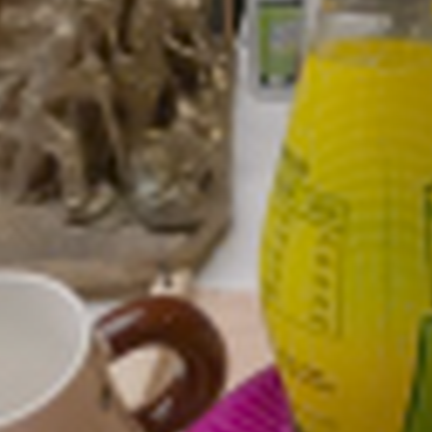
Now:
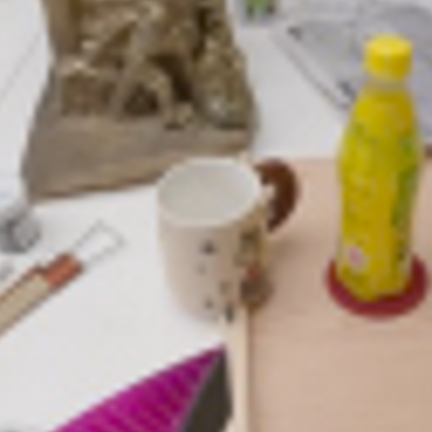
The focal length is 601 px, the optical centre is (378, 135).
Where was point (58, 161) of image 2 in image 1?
out of view
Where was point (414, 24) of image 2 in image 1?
out of view
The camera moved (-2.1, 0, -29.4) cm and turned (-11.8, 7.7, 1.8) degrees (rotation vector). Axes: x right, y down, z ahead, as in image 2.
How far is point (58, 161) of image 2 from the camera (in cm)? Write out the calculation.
Same point in image 1: out of view, so can't triangulate
Estimated depth ≈ 58.6 cm
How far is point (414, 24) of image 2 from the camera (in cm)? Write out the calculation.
Same point in image 1: out of view, so can't triangulate
Estimated depth ≈ 95.2 cm
